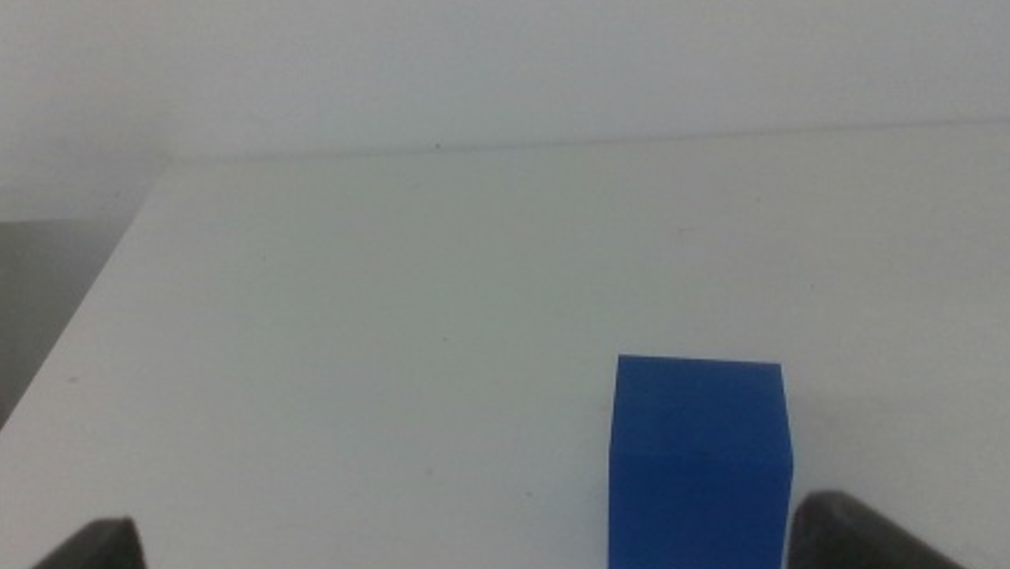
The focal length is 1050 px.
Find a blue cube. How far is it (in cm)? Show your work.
Location: (700, 472)
Endpoints: (610, 470), (790, 479)
Size in pixels = √((790 - 610)² + (479 - 470)²) = 180 px
Physical size ≈ 5.0 cm
Distance = focal length × physical size / size in pixels = 1050 × 5.0 / 180 = 29.2 cm
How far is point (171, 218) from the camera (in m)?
0.601
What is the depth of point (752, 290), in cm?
47.6
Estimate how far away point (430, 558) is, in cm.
34.8
